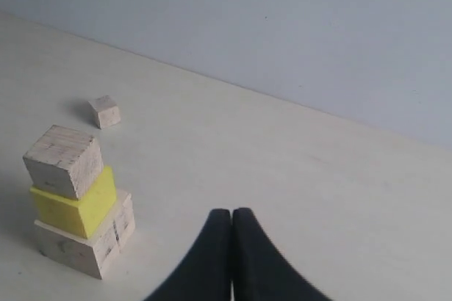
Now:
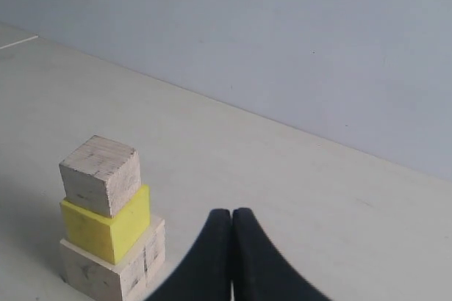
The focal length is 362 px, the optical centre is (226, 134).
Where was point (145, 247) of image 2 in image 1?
[114, 220]
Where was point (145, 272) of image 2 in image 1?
[117, 241]
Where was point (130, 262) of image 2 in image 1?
[101, 235]
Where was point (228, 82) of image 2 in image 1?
[186, 50]
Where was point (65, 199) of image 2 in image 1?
[33, 186]
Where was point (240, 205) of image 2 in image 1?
[203, 171]
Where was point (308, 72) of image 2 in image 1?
[261, 38]
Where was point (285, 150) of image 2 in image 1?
[243, 114]
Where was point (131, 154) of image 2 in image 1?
[90, 141]
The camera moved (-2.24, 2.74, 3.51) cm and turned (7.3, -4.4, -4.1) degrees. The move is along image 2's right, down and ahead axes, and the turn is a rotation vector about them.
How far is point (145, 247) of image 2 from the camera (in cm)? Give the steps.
In image 1: (114, 220)
Lens distortion: small
With the camera's turn undone = (114, 220) rotated by (-7.3, 4.4, 4.1) degrees = (133, 261)
Disparity in y = 261 - 247 = 14 px
Pixels from centre = 261 - 134 = 127 px
Depth = (focal length * move down - pixels from centre * move ahead) / disparity = (362 * 2.74 - 127 * 3.51) / 14 = (991.88 - 445.77) / 14 = 546.11 / 14 = 39.0 cm
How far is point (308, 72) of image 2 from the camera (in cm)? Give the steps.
In image 1: (261, 38)
Lens distortion: small
With the camera's turn undone = (261, 38) rotated by (-7.3, 4.4, 4.1) degrees = (293, 89)
Disparity in y = 89 - 72 = 17 px
Pixels from centre = 89 - 134 = -45 px
Depth = (focal length * move down - pixels from centre * move ahead) / disparity = (362 * 2.74 - (-45) * 3.51) / 17 = (991.88 - (-157.95)) / 17 = 1149.83 / 17 = 67.6 cm
